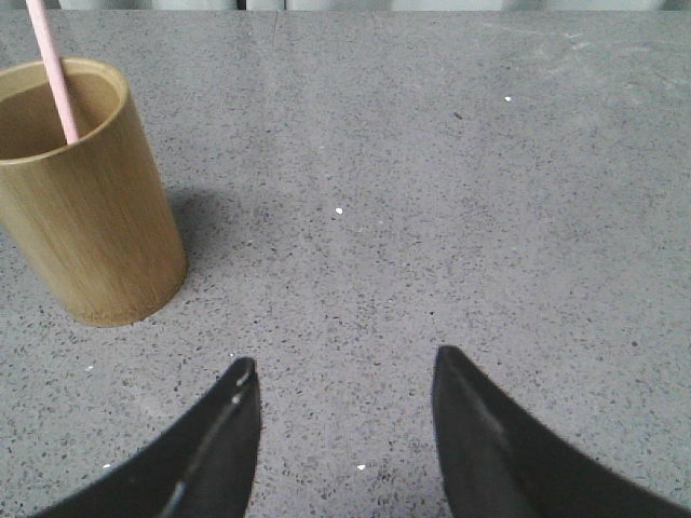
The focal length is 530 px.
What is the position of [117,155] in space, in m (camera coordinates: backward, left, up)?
(-0.244, 0.102, 0.041)

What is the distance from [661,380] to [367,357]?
0.163 metres

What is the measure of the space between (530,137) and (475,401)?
394mm

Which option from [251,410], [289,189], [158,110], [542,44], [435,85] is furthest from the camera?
[542,44]

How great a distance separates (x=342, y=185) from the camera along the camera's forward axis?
0.401 m

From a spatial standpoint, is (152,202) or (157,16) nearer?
(152,202)

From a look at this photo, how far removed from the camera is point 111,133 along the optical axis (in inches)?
9.35

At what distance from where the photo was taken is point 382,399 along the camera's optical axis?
0.947 feet

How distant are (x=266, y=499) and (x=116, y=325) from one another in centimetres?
13.5

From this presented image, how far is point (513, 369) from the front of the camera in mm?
302

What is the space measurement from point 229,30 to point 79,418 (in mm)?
411

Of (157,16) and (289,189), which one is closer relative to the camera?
(289,189)

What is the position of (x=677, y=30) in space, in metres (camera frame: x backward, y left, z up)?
(-0.560, -0.351, 0.226)

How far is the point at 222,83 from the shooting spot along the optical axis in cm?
48.6

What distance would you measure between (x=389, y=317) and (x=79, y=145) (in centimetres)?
19.1

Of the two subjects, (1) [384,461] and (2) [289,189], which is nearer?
(1) [384,461]

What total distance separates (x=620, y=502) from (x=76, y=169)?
0.233 m

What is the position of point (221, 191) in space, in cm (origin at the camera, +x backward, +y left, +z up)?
(-39.4, 8.9, 4.1)

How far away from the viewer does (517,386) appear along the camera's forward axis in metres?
0.295

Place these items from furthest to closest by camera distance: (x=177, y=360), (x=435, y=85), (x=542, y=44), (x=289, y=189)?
(x=542, y=44)
(x=435, y=85)
(x=289, y=189)
(x=177, y=360)

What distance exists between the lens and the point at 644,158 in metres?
0.425

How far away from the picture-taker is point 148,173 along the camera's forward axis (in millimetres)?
271

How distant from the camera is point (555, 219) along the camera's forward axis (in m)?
0.379
